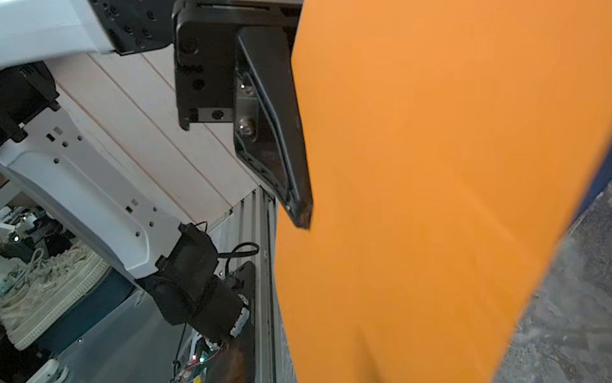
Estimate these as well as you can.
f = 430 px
I'd like to know how much farther the point at (43,342) is than the point at (121,233) from where the camera is. Reply in plain English.
=> 0.470 m, approximately.
How far away does the point at (172,337) sit from the point where this was shot? Reply in plain English.
=> Roughly 0.708 m from the viewpoint.
I need the actual distance from the point at (232,47) to the point at (121,233), not the on-screen one. Reply in plain English.
=> My estimate is 0.347 m.
Find out if the point at (213,100) is farther than 0.1 m from the camera
Write 1 for yes and 0 for no.
=> 1
Compare the depth of the point at (232,47) and the point at (245,215); which is closer to the camera? Reply in plain English.
=> Pretty sure it's the point at (232,47).
